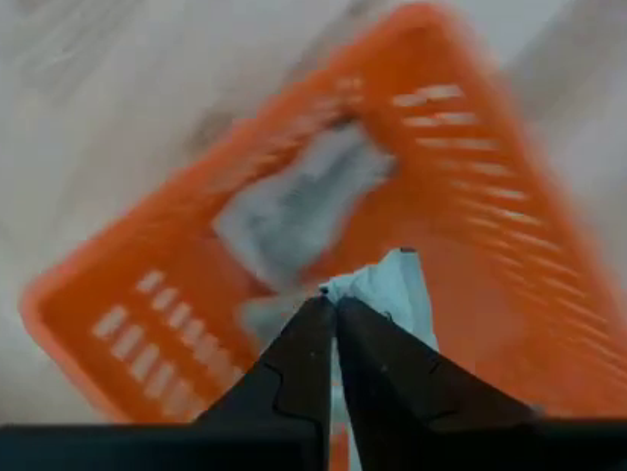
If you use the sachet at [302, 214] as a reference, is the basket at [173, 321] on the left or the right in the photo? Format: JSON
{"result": "left"}

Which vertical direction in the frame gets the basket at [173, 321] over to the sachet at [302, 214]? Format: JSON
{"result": "up"}

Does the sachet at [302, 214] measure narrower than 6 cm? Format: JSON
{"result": true}

